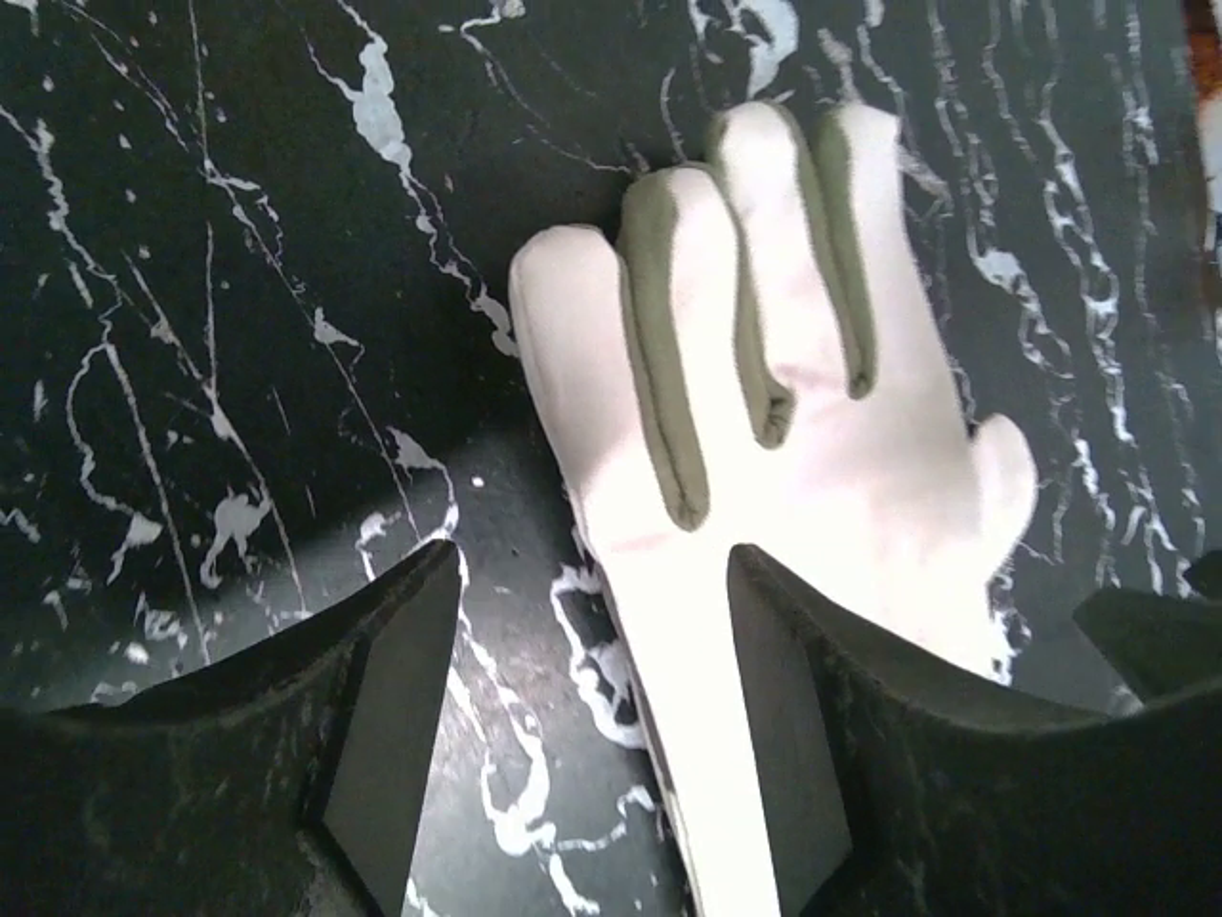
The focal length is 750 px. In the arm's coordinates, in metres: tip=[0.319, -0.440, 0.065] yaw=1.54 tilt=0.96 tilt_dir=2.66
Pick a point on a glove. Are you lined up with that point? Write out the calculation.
Glove: at (739, 381)
Going straight down, the gripper lands at: (488, 530)
Gap right in the image ≈ 0.061 m
Gap up in the image ≈ 0.040 m
Image right, in the arm's axes = (cos(yaw), sin(yaw)) = (cos(1.54), sin(1.54)) = (0.031, 1.000)
Image up, in the arm's axes = (-sin(yaw), cos(yaw)) = (-1.000, 0.031)
Move = gap right · image right + gap up · image up = 0.061 · (0.031, 1.000) + 0.040 · (-1.000, 0.031) = (-0.038, 0.062) m
New position = tip + move = (0.319, -0.440) + (-0.038, 0.062) = (0.281, -0.378) m
Length of the move = √((-0.038)² + 0.062²) = 0.073 m
Lined up (within 0.02 m)? 0.073 ≥ 0.02, so no
